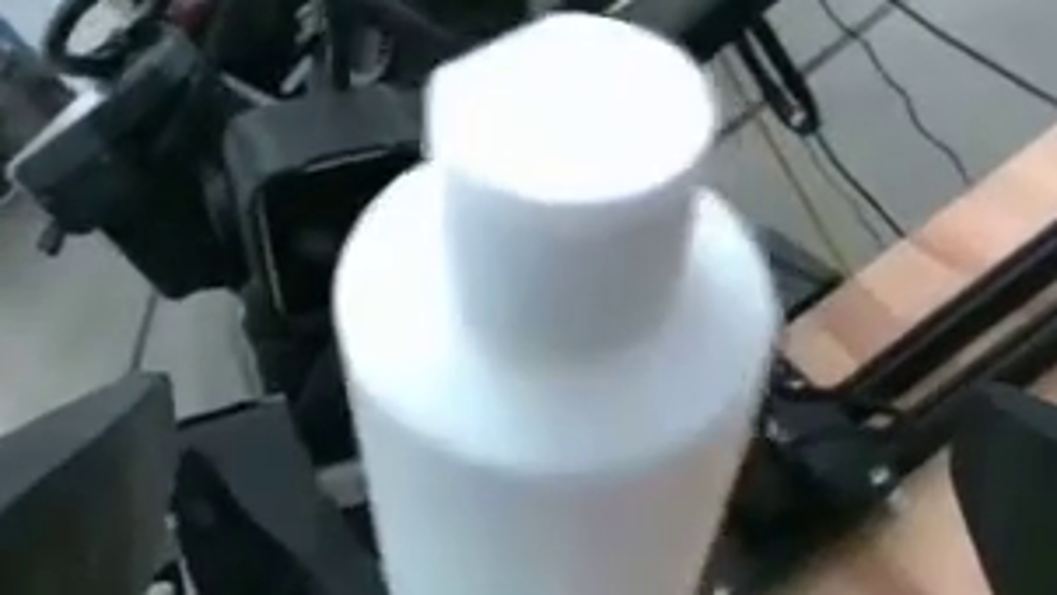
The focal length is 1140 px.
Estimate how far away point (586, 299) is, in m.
0.11
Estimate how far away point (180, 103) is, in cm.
31.3
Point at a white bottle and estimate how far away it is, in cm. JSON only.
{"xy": [558, 316], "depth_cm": 10.7}
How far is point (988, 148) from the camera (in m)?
2.24
